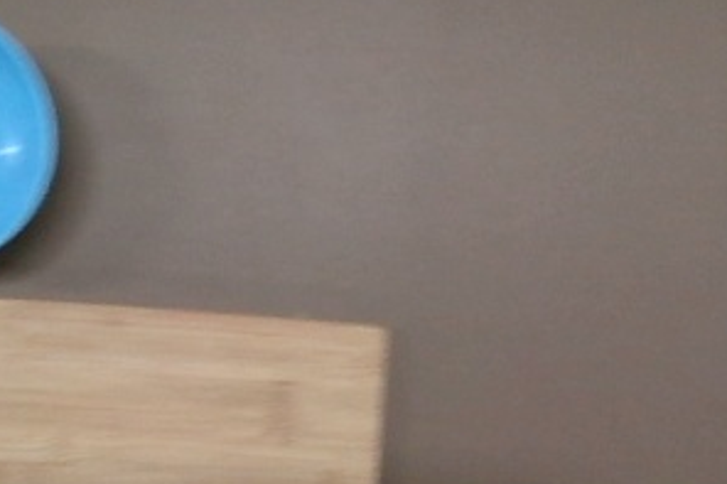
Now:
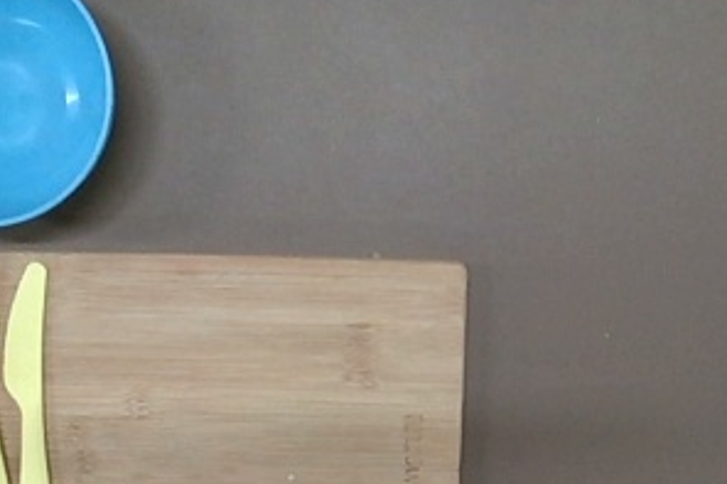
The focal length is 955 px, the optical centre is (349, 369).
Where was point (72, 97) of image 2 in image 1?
[10, 148]
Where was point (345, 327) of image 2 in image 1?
[266, 384]
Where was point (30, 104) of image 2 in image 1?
out of view
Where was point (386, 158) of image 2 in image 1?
[313, 224]
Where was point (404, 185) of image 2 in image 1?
[329, 250]
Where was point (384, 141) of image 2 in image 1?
[312, 207]
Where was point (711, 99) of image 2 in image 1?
[617, 186]
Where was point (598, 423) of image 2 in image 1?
out of view
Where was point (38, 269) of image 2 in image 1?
out of view
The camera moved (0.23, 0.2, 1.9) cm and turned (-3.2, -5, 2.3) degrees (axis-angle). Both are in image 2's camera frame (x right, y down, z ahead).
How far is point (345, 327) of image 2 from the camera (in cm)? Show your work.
Same point in image 1: (266, 384)
Lens distortion: small
With the camera's turn undone = (266, 384) rotated by (3.2, 5, -2.3) degrees = (349, 332)
Shift in y = 332 - 327 = 5 px, too small to triangulate
Depth by eye ~ 51.8 cm
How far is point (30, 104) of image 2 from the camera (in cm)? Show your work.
Same point in image 1: out of view, so can't triangulate
Depth by eye ~ 51.0 cm
